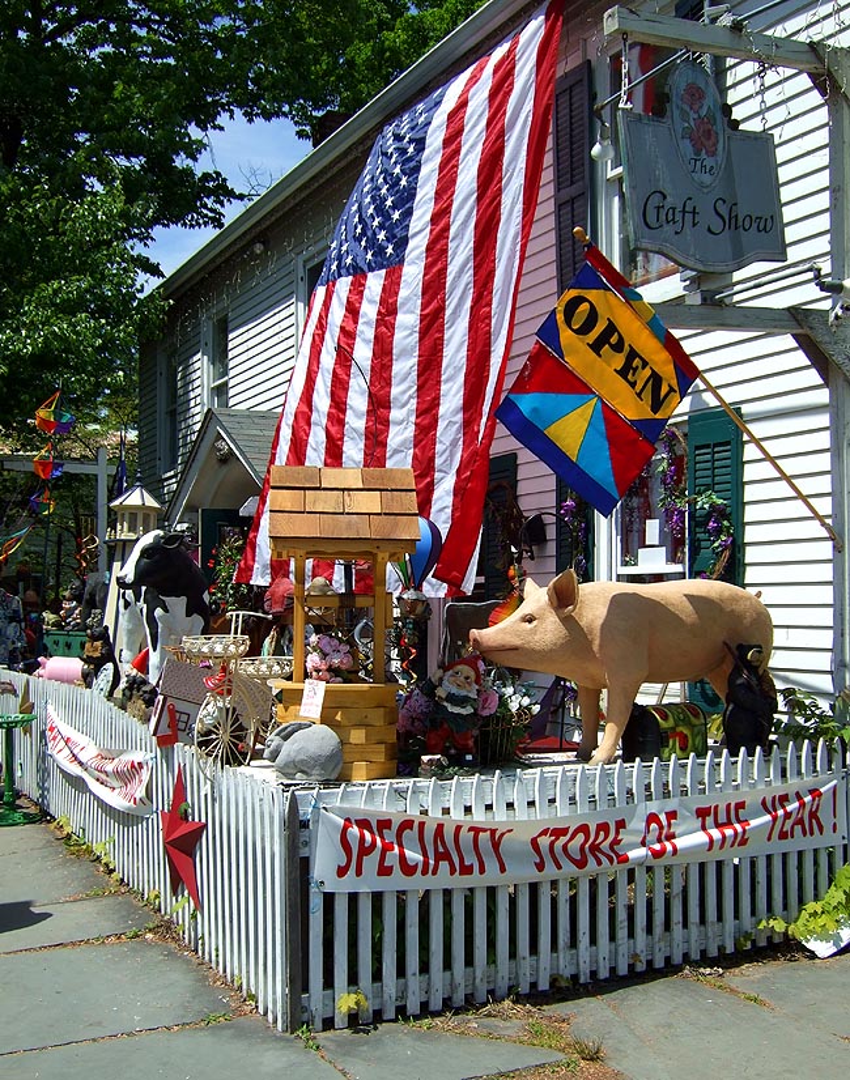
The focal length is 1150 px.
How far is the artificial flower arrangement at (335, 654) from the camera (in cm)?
582.4
